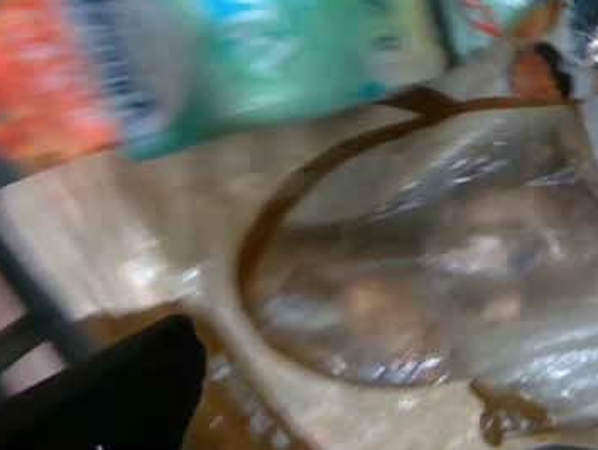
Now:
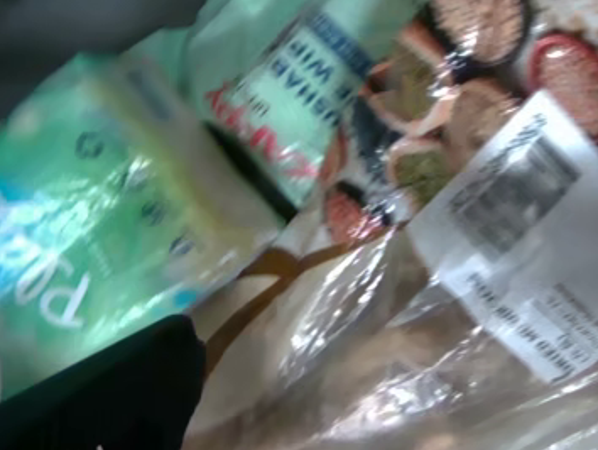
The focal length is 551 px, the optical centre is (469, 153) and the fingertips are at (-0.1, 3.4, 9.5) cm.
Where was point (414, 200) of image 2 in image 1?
[597, 84]
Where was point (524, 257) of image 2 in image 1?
out of view
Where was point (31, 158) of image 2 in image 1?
out of view
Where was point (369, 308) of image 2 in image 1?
[513, 164]
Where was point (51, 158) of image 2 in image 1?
out of view
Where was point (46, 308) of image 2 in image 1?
[247, 52]
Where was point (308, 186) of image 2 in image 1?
[485, 41]
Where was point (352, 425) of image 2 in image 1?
[447, 261]
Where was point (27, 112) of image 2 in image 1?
out of view
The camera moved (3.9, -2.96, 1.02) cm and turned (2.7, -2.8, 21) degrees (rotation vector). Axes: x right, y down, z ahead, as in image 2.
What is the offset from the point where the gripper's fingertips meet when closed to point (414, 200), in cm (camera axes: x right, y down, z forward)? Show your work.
Same point in image 1: (597, 84)
Lens distortion: small
Without the rotation = (597, 84) rotated by (-2.7, 2.8, -21) degrees = (595, 63)
Parallax in x = 595 - 414 = 181 px
Pixels from centre = 595 - 469 = 126 px
Depth = (focal length * move right - pixels from centre * move ahead) / parallax = (551 * 3.9 - 126 * 1.02) / 181 = (2148.9 - 128.52) / 181 = 2020.38 / 181 = 11.2 cm
Right of the camera = (x - centre x) * depth / focal length = (414 - 469) * 11.2 / 551 = -1.1 cm
Down from the camera = (y - centre y) * depth / focal length = (200 - 153) * 11.2 / 551 = 1.0 cm
From the fingertips = (right, down, depth) - fingertips = (-1.1, 1.0, 11.2) - (-0.1, 3.4, 9.5) = (-1.0, -2.4, 1.7) cm
Between the fingers? no
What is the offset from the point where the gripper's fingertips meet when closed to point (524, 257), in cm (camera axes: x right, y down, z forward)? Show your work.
Same point in image 1: out of view, so can't triangulate
Estimated depth ~ 10.6 cm
Right of the camera = (x - centre x) * depth / focal length = (524 - 469) * 10.6 / 551 = 1.1 cm
Down from the camera = (y - centre y) * depth / focal length = (257 - 153) * 10.6 / 551 = 2.0 cm
From the fingertips = (right, down, depth) - fingertips = (1.1, 2.0, 10.6) - (-0.1, 3.4, 9.5) = (1.2, -1.4, 1.1) cm
Between the fingers? no
